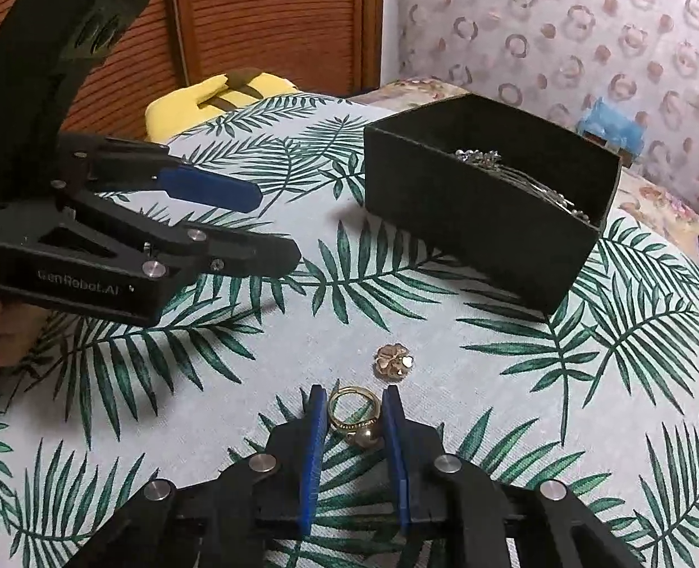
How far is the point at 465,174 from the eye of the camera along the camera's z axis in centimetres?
14.5

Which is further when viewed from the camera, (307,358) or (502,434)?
(307,358)

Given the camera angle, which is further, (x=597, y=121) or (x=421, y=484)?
(x=597, y=121)

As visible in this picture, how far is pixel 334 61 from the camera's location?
3.563ft

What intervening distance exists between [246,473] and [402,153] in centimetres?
15.4

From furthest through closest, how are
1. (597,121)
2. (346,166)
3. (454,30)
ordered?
(454,30), (597,121), (346,166)

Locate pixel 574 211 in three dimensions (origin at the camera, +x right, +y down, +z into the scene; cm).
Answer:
(15.4, -5.3, 19.9)

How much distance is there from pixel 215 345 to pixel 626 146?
6.607ft

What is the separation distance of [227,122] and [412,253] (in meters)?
0.291

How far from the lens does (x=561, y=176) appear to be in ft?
0.691

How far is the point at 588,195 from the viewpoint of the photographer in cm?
19.9

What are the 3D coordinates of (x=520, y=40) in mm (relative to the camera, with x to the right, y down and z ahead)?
(933, -1388, 1403)

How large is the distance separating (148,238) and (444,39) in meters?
2.270

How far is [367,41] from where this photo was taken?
3.718 feet

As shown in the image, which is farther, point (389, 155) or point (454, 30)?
point (454, 30)

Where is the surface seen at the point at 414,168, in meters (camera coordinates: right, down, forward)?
(0.032, -0.058, 0.164)

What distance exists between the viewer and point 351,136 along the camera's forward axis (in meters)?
0.291

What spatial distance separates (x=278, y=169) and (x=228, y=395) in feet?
0.599

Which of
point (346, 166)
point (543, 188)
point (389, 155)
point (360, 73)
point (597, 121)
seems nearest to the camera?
point (389, 155)

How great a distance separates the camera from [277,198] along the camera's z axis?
226mm

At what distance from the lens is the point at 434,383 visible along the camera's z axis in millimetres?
133

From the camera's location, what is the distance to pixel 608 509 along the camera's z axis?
8.6cm

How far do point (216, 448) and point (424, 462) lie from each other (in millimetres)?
81
